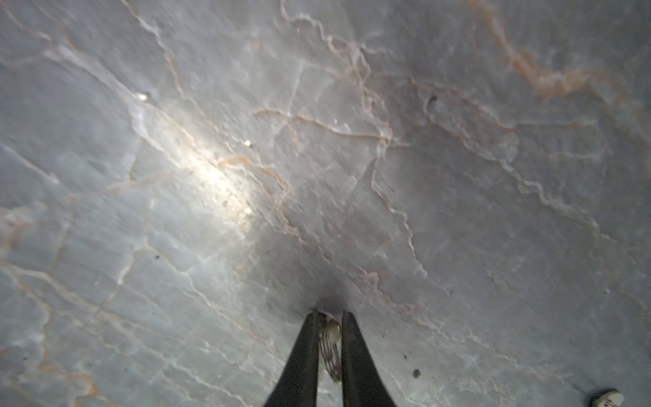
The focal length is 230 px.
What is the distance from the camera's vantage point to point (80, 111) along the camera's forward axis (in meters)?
0.07

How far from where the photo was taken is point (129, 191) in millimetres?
80

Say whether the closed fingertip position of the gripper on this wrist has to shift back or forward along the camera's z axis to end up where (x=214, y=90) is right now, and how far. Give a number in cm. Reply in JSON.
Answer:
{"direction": "back", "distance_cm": 2.2}

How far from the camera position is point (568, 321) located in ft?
0.37

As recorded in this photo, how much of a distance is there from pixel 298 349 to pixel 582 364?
0.16 metres

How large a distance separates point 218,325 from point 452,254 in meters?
0.10

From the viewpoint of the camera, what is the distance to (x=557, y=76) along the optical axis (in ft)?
0.26

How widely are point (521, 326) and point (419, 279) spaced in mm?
62

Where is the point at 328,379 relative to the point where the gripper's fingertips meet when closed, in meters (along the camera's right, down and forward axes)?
(0.000, 0.034, 0.017)

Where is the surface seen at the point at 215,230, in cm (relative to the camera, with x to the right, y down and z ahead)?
(-4.3, 1.2, 8.6)

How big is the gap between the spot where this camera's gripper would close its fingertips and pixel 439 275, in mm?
52

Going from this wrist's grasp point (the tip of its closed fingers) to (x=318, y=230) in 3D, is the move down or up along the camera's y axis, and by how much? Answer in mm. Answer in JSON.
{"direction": "up", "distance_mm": 38}

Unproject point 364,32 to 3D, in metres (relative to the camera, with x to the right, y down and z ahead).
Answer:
(0.011, -0.048, 0.071)

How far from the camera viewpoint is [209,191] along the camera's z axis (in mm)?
82

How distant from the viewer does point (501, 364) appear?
117mm

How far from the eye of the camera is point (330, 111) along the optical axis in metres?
0.08

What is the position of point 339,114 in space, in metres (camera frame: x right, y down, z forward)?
(0.004, -0.026, 0.078)

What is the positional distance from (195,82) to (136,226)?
0.175 feet

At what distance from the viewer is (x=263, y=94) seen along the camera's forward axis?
0.243 ft

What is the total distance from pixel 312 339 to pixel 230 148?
0.07 meters

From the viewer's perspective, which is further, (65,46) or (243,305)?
(243,305)

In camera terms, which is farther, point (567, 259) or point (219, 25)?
point (567, 259)

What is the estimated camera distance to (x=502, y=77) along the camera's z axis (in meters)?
0.08

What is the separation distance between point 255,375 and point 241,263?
5.6cm
